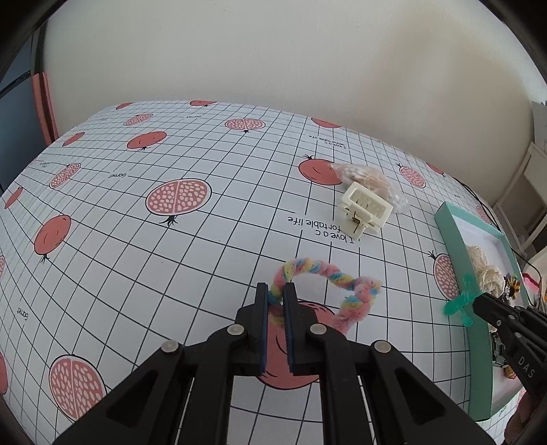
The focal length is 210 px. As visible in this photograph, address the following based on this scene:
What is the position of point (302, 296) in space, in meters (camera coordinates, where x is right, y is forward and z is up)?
(0.023, 0.152, -0.046)

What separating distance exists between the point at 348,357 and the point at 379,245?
0.160 metres

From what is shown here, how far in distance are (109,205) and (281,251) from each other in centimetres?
19.6

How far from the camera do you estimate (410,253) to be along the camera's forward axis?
0.195m

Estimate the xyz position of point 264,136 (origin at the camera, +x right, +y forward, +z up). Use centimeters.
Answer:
(-1.3, 31.3, 16.0)

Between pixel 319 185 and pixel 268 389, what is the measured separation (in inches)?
8.52

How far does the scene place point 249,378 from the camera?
0.110m

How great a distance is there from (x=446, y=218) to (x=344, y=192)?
0.158 metres

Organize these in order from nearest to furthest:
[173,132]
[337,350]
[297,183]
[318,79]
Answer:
[337,350] < [297,183] < [173,132] < [318,79]

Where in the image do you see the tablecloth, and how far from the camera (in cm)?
(171, 274), 14.8 cm

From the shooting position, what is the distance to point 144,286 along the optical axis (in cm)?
13.7

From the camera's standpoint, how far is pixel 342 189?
0.246 meters

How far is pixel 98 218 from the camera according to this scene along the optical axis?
16.9 cm

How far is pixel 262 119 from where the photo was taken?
0.362 m

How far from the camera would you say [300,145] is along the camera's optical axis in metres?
0.305

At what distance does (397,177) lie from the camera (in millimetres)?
299

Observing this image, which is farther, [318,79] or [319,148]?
[318,79]

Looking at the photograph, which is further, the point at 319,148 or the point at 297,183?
the point at 319,148
